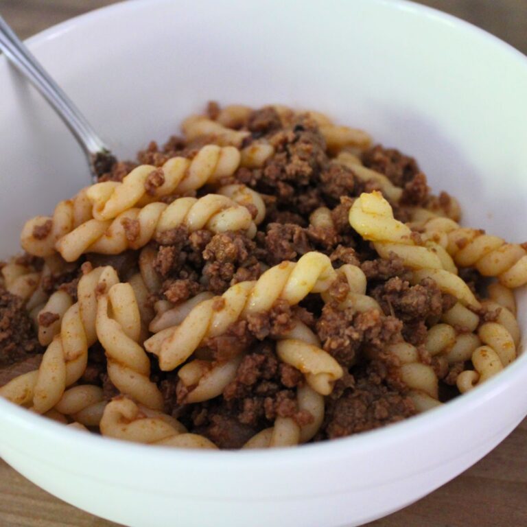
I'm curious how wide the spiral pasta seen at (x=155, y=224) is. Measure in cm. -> About 0.8 cm
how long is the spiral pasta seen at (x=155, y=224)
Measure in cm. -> About 4.7 cm
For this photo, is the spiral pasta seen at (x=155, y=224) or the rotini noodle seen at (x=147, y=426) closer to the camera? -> The rotini noodle
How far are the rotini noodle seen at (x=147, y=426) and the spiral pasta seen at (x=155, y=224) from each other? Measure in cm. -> About 6.0 cm
